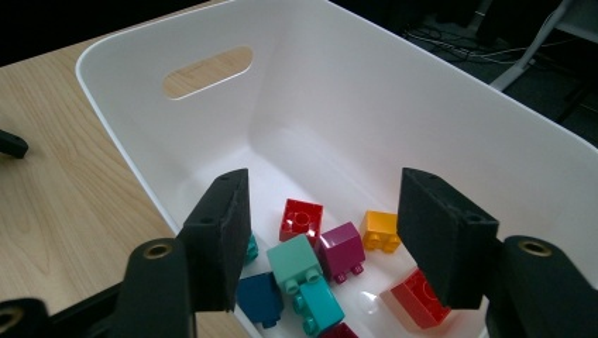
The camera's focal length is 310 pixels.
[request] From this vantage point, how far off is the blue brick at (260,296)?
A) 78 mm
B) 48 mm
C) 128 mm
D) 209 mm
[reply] D
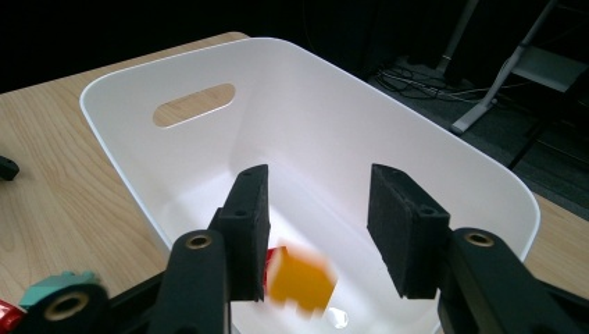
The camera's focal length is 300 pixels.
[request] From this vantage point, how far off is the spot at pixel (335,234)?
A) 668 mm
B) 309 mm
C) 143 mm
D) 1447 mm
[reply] B
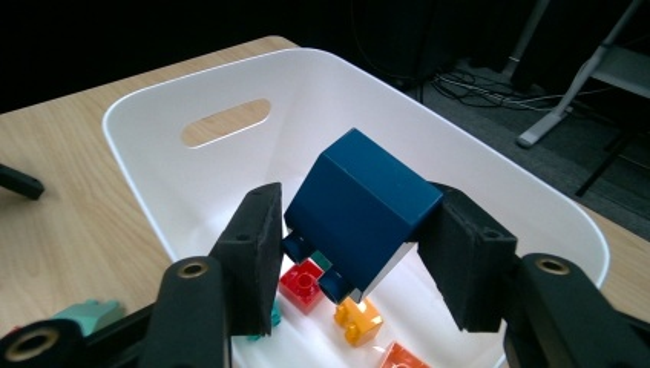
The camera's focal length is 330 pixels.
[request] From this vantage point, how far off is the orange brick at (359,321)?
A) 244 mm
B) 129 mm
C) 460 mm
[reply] A
